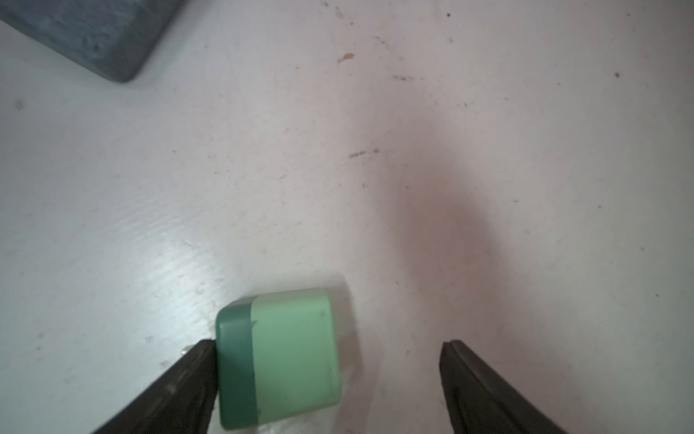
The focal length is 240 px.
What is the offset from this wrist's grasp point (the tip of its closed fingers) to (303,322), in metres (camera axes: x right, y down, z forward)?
(-0.013, -0.014, -0.004)

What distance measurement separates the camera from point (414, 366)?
12.1 cm

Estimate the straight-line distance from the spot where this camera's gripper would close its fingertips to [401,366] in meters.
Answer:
0.044

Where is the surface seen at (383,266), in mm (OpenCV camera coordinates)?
(24, 24, 126)

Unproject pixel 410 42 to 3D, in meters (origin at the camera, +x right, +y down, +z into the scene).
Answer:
(0.045, -0.100, 0.149)

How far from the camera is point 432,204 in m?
0.136

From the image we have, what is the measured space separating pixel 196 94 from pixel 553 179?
8.33 inches

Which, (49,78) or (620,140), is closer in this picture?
(49,78)

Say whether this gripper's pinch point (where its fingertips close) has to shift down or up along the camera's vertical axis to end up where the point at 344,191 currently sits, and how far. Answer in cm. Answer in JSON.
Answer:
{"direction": "up", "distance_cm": 6.3}

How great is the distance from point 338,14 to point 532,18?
0.136m

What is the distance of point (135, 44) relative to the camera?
11.4 cm

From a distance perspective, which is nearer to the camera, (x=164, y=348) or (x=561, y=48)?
(x=164, y=348)

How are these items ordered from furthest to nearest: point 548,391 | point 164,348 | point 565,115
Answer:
point 565,115
point 548,391
point 164,348

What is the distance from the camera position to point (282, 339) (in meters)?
0.089

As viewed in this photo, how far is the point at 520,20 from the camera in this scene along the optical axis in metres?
0.165

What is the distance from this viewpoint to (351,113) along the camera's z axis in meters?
0.137

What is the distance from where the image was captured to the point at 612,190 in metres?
0.155

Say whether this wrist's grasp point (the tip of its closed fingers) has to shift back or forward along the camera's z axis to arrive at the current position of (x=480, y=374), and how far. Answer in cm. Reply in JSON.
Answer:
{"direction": "back", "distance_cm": 1.8}

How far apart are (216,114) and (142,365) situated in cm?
11.4

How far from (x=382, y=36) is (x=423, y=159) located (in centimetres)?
7.5

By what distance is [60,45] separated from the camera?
0.103 metres

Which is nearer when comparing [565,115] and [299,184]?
[299,184]

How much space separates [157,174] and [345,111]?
100mm

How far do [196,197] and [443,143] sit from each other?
0.136 meters

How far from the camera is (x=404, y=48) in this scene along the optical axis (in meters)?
0.148

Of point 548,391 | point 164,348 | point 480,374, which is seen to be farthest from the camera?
point 548,391

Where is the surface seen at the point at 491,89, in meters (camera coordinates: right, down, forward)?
(0.097, -0.075, 0.153)
